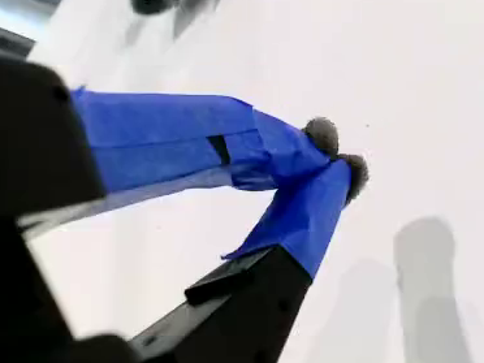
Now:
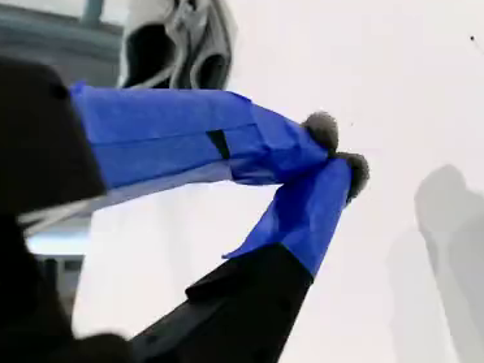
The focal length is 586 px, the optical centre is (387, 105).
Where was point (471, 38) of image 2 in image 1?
out of view
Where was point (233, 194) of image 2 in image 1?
hidden
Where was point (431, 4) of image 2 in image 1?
out of view
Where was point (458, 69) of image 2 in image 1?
out of view
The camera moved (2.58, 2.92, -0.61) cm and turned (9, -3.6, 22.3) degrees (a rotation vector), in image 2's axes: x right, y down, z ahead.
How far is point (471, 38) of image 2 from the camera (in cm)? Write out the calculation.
Same point in image 1: out of view, so can't triangulate
Estimated depth: about 14.5 cm
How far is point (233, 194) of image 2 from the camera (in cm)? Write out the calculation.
Same point in image 1: hidden, so can't triangulate
Estimated depth: about 28.9 cm
